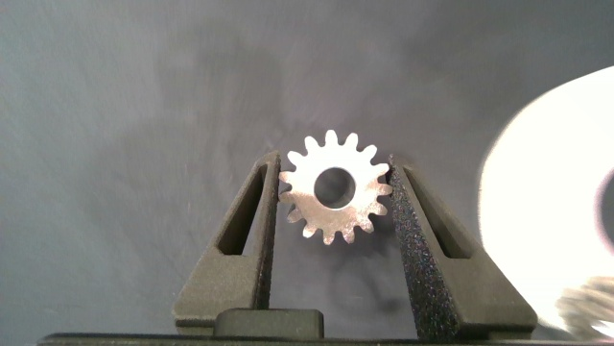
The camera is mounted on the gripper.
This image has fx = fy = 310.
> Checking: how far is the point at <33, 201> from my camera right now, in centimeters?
roughly 18.4 centimeters
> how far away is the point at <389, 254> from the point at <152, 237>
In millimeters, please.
roughly 133 millimeters
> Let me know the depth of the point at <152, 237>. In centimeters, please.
roughly 17.7 centimeters
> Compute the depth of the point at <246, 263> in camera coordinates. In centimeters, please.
roughly 7.2 centimeters
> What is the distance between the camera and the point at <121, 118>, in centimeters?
roughly 18.0 centimeters
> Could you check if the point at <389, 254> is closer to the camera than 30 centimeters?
yep
